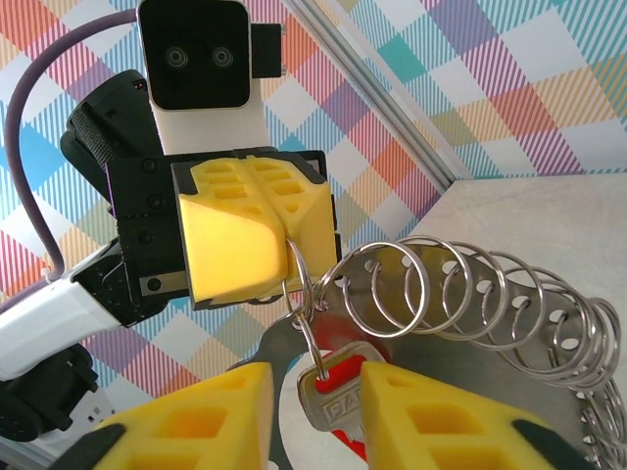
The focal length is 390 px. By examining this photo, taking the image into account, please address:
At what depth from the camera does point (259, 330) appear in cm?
85.2

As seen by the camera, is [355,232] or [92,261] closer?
[92,261]

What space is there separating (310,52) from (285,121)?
160 millimetres

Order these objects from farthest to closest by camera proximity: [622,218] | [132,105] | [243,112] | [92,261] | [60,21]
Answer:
[60,21]
[622,218]
[92,261]
[132,105]
[243,112]

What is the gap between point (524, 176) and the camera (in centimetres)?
73.7

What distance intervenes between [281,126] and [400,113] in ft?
0.896

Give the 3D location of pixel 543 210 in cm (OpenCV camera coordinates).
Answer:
(37.4, -4.2, 61.0)

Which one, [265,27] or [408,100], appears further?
[408,100]

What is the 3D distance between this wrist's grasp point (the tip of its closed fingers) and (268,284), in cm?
2.9

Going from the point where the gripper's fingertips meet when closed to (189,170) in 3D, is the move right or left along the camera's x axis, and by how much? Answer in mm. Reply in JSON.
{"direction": "left", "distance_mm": 44}

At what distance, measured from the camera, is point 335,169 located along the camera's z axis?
86.9 centimetres

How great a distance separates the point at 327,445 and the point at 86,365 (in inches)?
14.14

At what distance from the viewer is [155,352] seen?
31.14 inches

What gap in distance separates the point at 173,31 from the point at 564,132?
0.639 meters

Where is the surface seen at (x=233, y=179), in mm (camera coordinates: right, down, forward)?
(-26, -20, 133)

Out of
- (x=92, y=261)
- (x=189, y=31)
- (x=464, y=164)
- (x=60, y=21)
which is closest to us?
(x=189, y=31)

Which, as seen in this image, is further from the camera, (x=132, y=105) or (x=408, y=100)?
(x=408, y=100)

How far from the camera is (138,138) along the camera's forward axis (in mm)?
223

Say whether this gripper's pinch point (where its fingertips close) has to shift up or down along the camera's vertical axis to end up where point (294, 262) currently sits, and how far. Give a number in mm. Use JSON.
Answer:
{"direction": "up", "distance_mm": 28}

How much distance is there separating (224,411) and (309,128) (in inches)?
32.15

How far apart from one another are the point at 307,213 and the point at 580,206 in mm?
599

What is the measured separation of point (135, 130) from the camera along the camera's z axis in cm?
22.3

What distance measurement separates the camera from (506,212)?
2.210 ft

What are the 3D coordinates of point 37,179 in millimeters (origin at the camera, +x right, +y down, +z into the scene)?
(-499, -104, 702)

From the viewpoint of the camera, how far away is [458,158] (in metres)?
0.857

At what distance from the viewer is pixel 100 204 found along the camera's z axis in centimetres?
73.6

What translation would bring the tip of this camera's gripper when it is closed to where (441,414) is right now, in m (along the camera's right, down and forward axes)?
(0.023, -0.002, -0.022)
